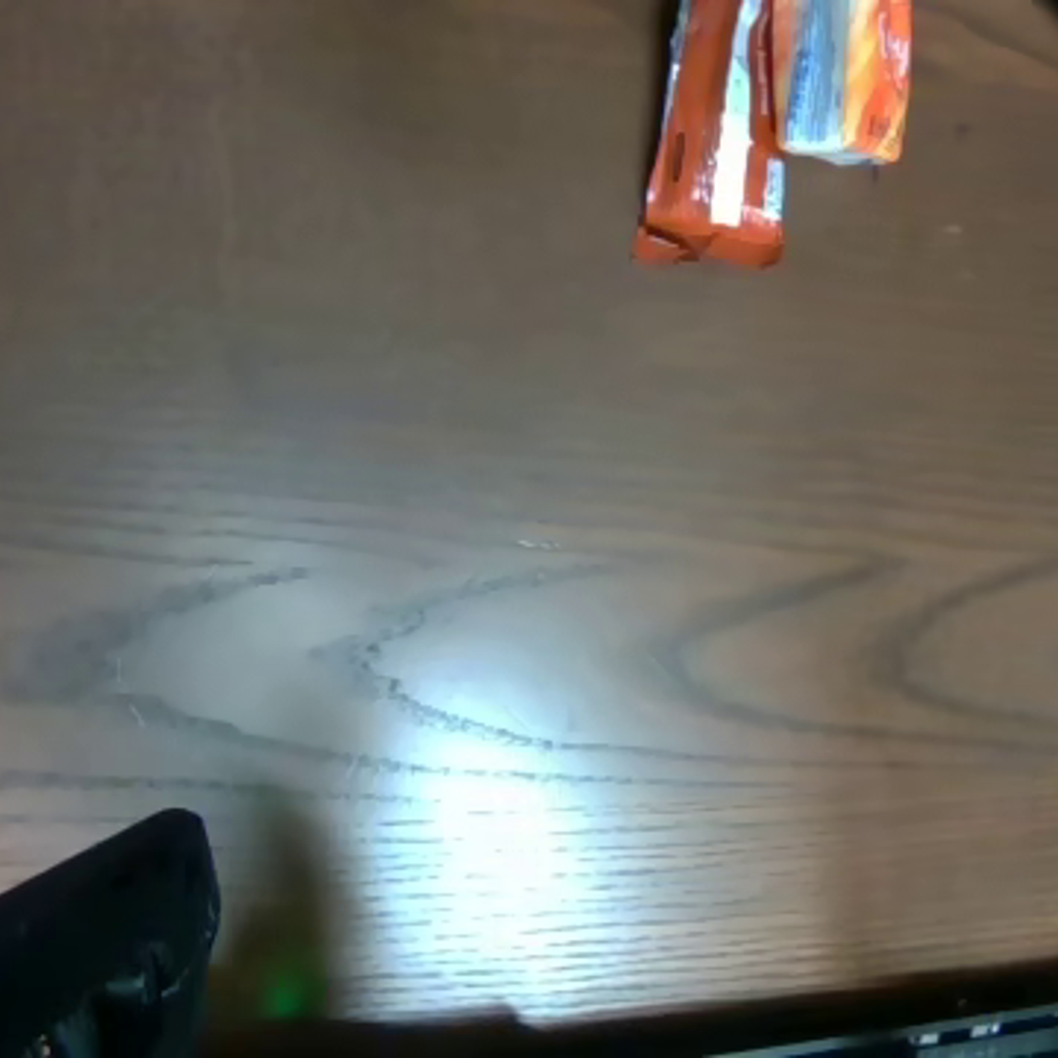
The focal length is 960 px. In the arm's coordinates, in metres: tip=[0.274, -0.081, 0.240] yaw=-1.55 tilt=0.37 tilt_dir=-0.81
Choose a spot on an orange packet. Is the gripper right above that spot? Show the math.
Orange packet: at (827, 116)
Spot straight below the gripper: (458, 479)
Offset right in the image ≈ 0.110 m
Offset up in the image ≈ 0.118 m
Image right, in the arm's axes = (cos(yaw), sin(yaw)) = (cos(-1.55), sin(-1.55)) = (0.021, -1.000)
Image up, in the arm's axes = (-sin(yaw), cos(yaw)) = (1.000, 0.021)
Move = offset right · image right + offset up · image up = 0.110 · (0.021, -1.000) + 0.118 · (1.000, 0.021) = (0.120, -0.108) m
Target = tip + move = (0.274, -0.081) + (0.120, -0.108) = (0.394, -0.189) m
Distance to move = √(0.120² + (-0.108)²) = 0.161 m
Lined up (within 0.02 m)? 0.161 ≥ 0.02, so no
